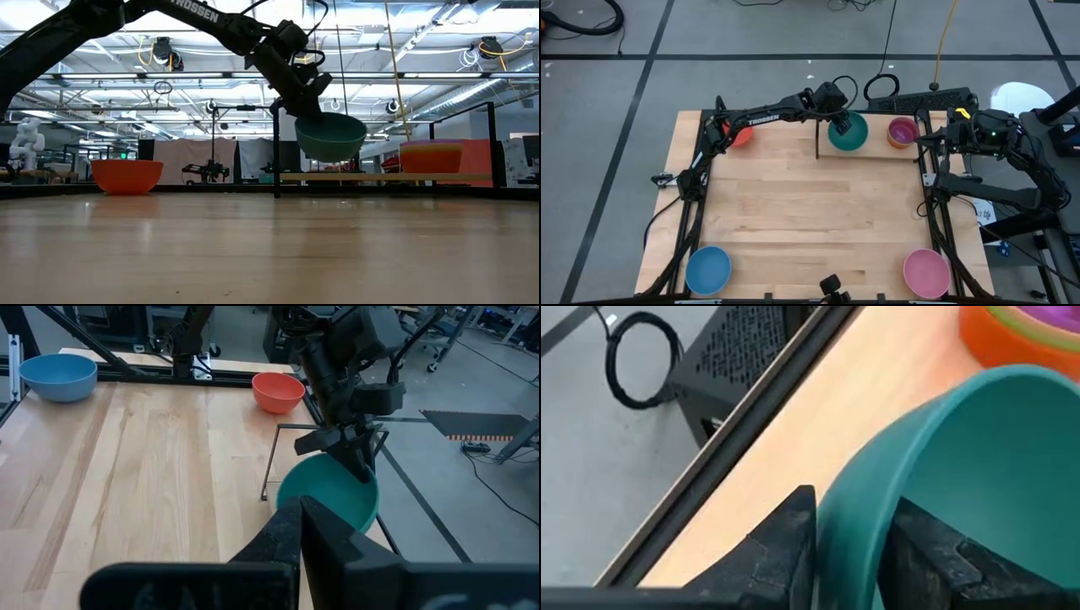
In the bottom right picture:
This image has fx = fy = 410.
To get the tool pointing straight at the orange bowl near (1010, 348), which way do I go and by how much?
Right by 116 mm / up by 20 mm
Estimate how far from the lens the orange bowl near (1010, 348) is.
256 mm
